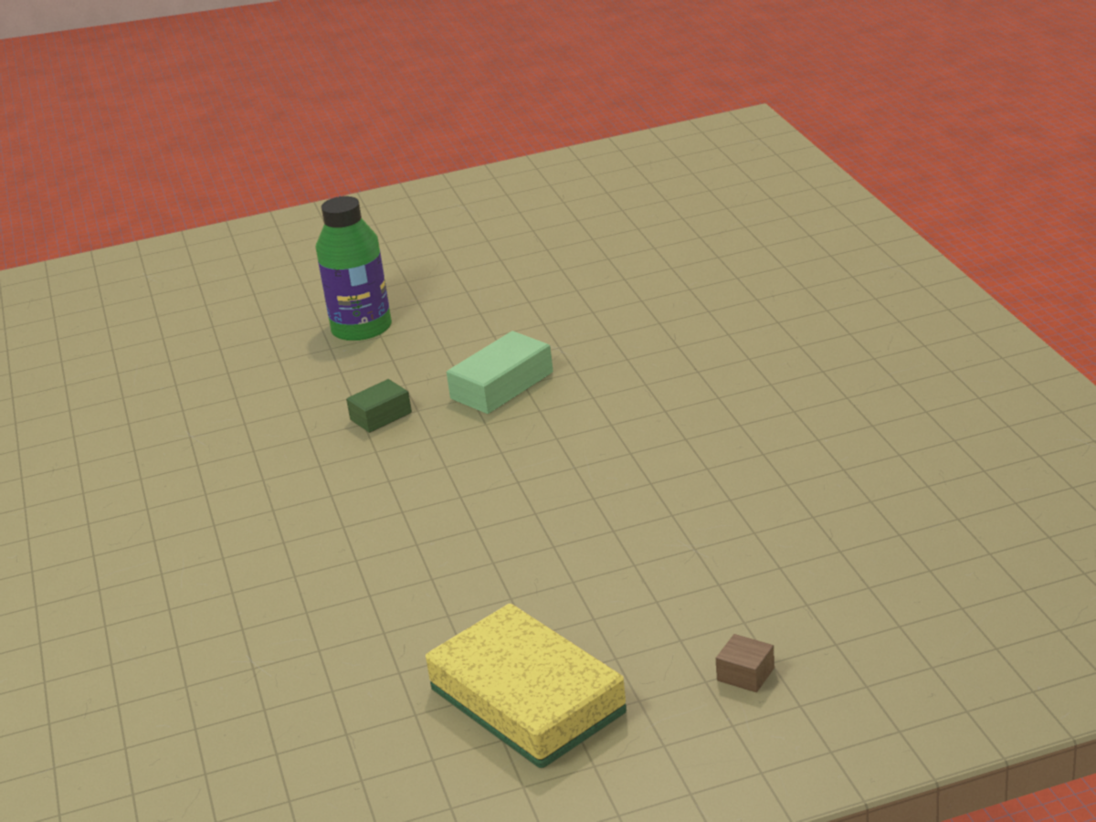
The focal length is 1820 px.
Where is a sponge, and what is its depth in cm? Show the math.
Position in the image: (526, 684)
Edges: (490, 732), (560, 635)
Span in the image = sqrt((560 - 490)^2 + (732 - 635)^2) = 120 px
Real span: about 7.2 cm
Depth = focal length * real span / span in the image = 1820 * 7.2 / 120 = 109.2 cm
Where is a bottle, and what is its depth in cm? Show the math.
Position in the image: (352, 272)
Edges: (338, 196), (364, 339)
Span in the image = sqrt((364 - 338)^2 + (339 - 196)^2) = 145 px
Real span: about 11.6 cm
Depth = focal length * real span / span in the image = 1820 * 11.6 / 145 = 145.6 cm
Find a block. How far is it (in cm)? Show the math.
Position in the image: (379, 405)
Edges: (350, 419), (408, 391)
Span in the image = sqrt((408 - 350)^2 + (419 - 391)^2) = 64 px
Real span: about 4.8 cm
Depth = focal length * real span / span in the image = 1820 * 4.8 / 64 = 136.5 cm
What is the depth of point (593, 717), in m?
1.028
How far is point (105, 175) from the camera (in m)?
3.517
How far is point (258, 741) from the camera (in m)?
1.059
